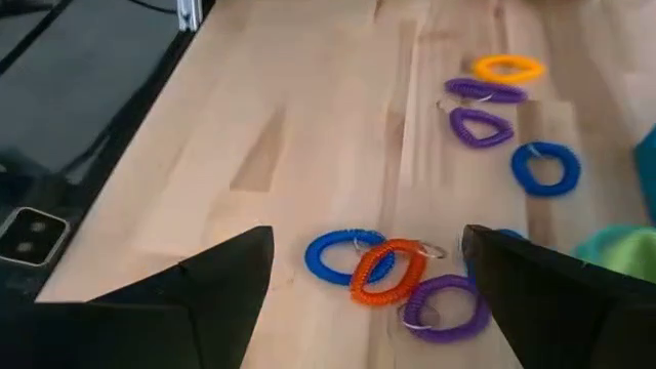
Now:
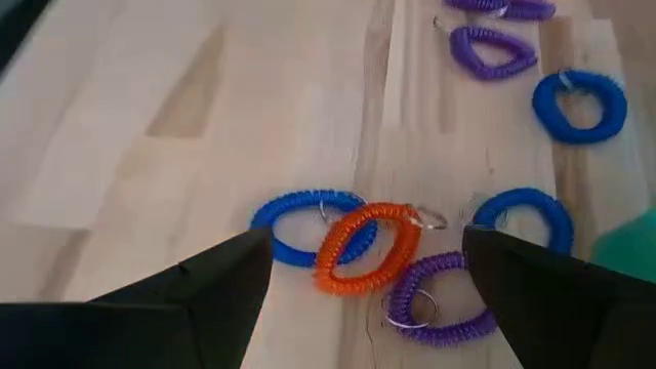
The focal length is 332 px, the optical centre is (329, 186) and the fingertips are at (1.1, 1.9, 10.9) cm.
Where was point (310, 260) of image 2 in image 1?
[347, 280]
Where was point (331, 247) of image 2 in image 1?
[362, 269]
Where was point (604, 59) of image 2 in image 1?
[566, 133]
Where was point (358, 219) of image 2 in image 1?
[381, 250]
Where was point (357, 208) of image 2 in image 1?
[380, 243]
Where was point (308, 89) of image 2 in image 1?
[344, 155]
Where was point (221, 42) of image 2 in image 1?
[283, 119]
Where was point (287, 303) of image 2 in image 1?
[329, 311]
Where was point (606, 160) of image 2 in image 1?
[566, 208]
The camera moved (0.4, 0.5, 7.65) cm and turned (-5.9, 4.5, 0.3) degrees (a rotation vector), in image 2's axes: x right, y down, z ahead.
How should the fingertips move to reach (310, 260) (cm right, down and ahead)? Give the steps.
In image 1: (347, 280)
Lens distortion: small
Corrected for the turn = (347, 280) rotated by (5.9, -4.5, -0.3) degrees = (321, 244)
Parallax in y = 244 - 260 = -16 px
Pixels from centre = 244 - 186 = 58 px
Depth = (focal length · move down - pixels from centre · move ahead) / parallax = (332 · 0.5 - 58 · 7.65) / (-16) = (166 - 443.7) / (-16) = -277.7 / (-16) = 17.4 cm
Right of the camera = (x - centre x) · depth / focal length = (310 - 329) · 17.4 / 332 = -1.0 cm
Down from the camera = (y - centre y) · depth / focal length = (260 - 186) · 17.4 / 332 = 3.9 cm
From the fingertips = (right, down, depth) - fingertips = (-1.0, 3.9, 17.4) - (1.1, 1.9, 10.9) = (-2.1, 2.0, 6.5) cm
Between the fingers? no
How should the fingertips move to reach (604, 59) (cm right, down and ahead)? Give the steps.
In image 1: (566, 133)
Lens distortion: small
Corrected for the turn = (566, 133) rotated by (5.9, -4.5, -0.3) degrees = (533, 100)
Parallax in x = 533 - 604 = -71 px
Pixels from centre = 533 - 329 = 204 px
Depth = (focal length · move right - pixels from centre · move ahead) / parallax = (332 · 0.4 - 204 · 7.65) / (-71) = (132.8 - 1560.6) / (-71) = -1427.8 / (-71) = 20.1 cm
Right of the camera ≈ 16.8 cm
Down from the camera ≈ -7.7 cm
From the fingertips = (right, down, depth) - fingertips = (16.8, -7.7, 20.1) - (1.1, 1.9, 10.9) = (15.7, -9.6, 9.2) cm
Between the fingers? no
